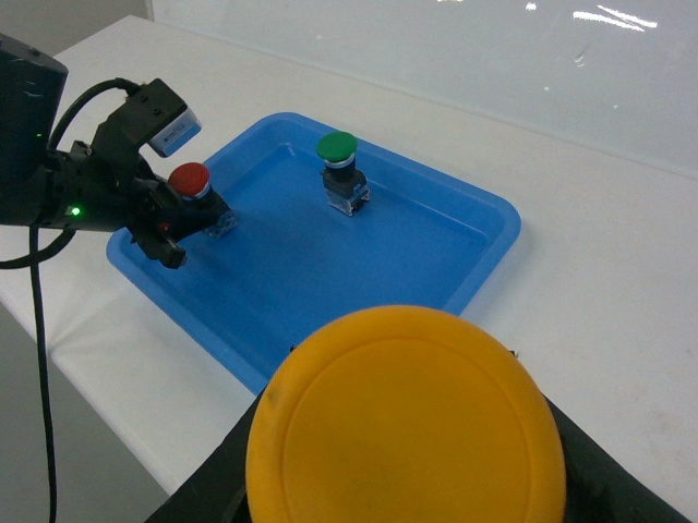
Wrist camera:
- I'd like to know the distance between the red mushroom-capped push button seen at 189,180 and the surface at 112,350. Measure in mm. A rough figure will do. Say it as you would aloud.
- one hundred sixty-four millimetres
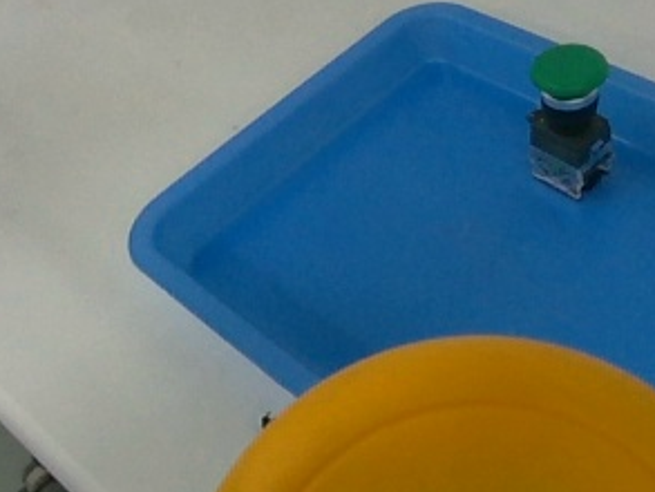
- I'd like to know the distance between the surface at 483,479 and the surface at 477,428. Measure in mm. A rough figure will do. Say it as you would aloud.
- four millimetres
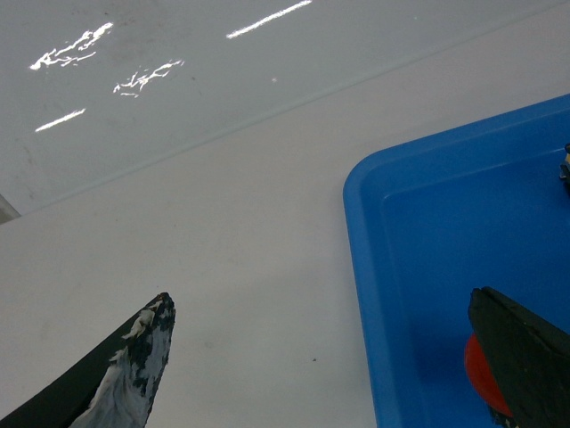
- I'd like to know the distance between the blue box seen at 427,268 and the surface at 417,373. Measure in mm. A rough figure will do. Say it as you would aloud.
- sixty-eight millimetres
